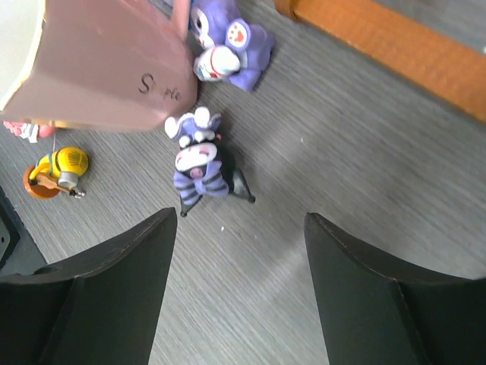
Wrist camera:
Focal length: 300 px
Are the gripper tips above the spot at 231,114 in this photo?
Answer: no
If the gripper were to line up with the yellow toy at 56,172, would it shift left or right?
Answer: left
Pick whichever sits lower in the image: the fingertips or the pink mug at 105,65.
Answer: the fingertips
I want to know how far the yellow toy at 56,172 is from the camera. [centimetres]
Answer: 24.1
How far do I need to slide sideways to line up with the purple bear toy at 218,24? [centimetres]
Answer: 1.2 to the left
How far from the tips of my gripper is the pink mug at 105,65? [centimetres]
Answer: 9.2
